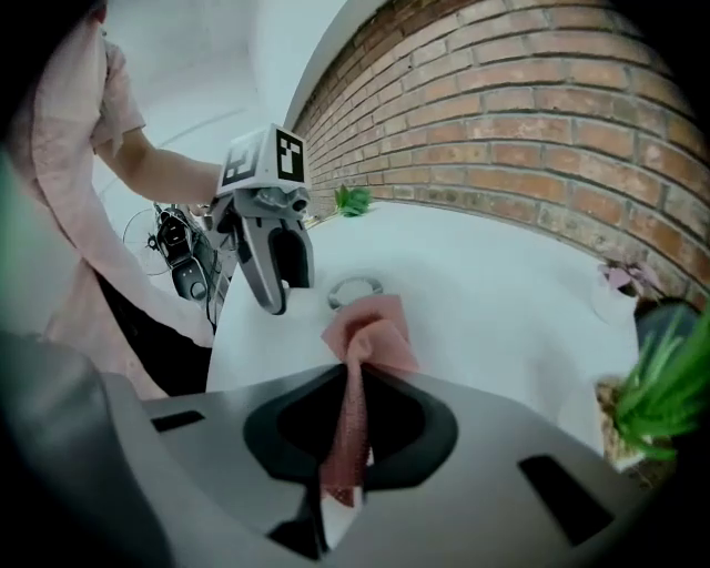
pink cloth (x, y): [367, 338]
